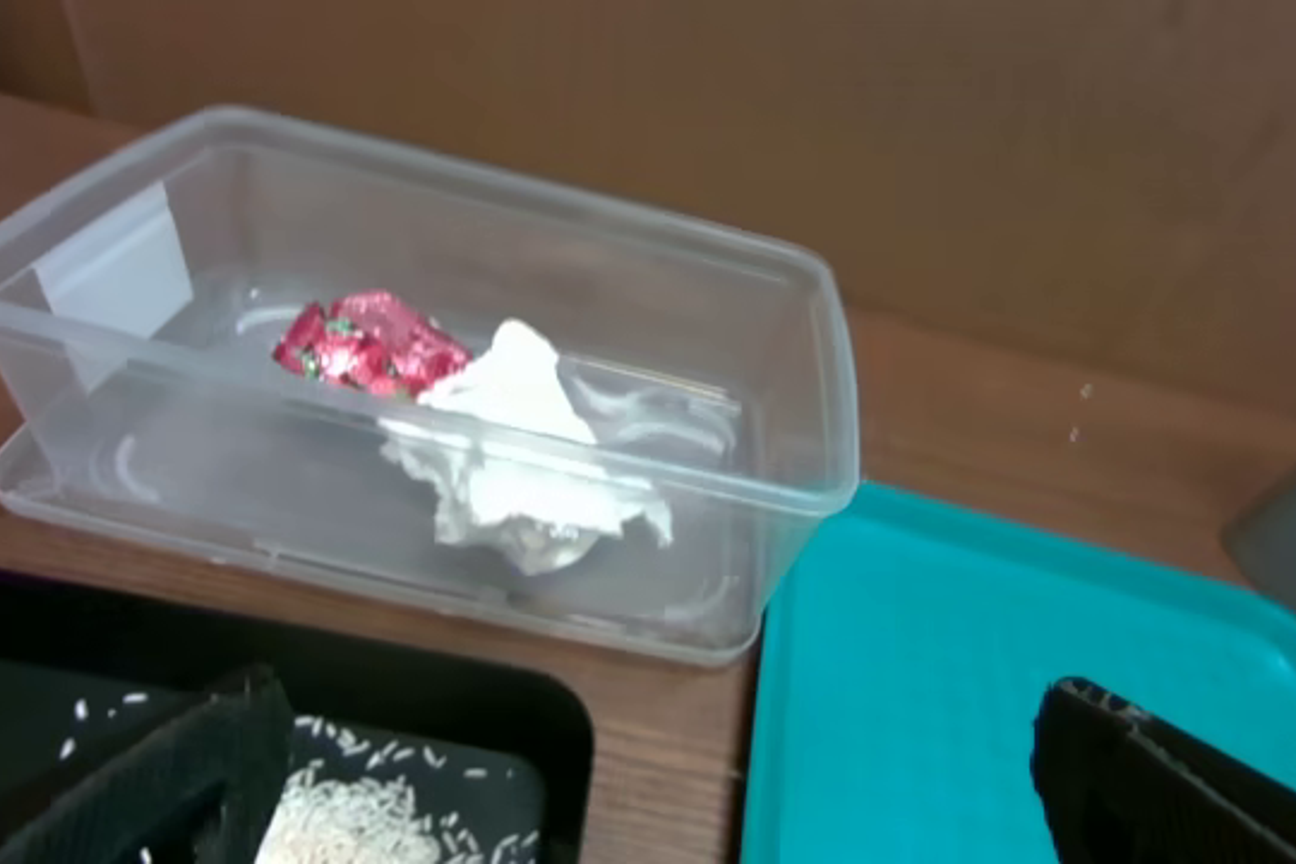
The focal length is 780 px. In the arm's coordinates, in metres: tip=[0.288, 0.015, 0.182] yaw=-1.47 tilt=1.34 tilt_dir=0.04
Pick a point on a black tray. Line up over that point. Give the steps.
Black tray: pixel (18, 646)
Where the gripper would land: below the picture
Gap right in the picture ~ -0.177 m
Gap up in the picture ~ 0.098 m
Picture right, in the arm's axes = (cos(yaw), sin(yaw)) = (cos(-1.47), sin(-1.47)) = (0.101, -0.995)
Picture up, in the arm's axes = (-sin(yaw), cos(yaw)) = (0.995, 0.101)
Move = gap right * picture right + gap up * picture up = -0.177 * (0.101, -0.995) + 0.098 * (0.995, 0.101) = (0.080, 0.186) m
Target = tip + move = (0.288, 0.015) + (0.080, 0.186) = (0.368, 0.201) m
Length of the move = sqrt(0.080**2 + 0.186**2) = 0.202 m
Already lined up (within 0.02 m)? 0.202 >= 0.02, so no
